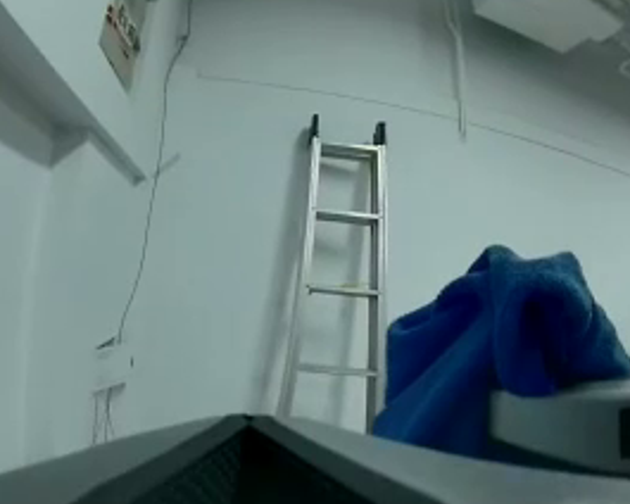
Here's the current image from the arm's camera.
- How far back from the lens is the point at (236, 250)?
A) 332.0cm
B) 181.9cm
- B) 181.9cm
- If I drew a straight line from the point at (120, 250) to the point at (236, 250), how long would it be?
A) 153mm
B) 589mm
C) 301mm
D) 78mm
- B) 589mm
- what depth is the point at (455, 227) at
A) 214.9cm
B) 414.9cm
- A) 214.9cm
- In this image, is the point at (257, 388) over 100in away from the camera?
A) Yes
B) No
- B) No
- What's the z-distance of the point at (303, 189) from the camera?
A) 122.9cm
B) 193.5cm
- B) 193.5cm
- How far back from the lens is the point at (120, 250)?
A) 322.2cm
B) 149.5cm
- B) 149.5cm
